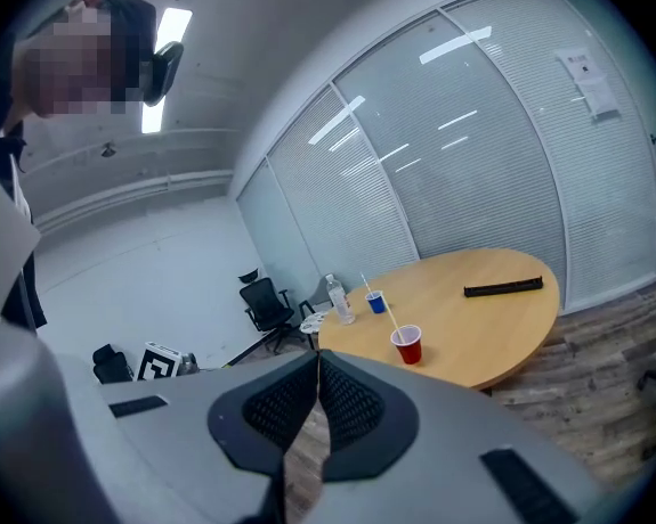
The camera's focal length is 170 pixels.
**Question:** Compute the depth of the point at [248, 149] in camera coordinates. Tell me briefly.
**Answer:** About 1.991 m.

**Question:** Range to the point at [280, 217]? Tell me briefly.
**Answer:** 2.057 m, roughly.

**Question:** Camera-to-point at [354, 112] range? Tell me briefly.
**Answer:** Close to 1.118 m.

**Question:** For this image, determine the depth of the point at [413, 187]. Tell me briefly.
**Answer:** Looks like 1.106 m.

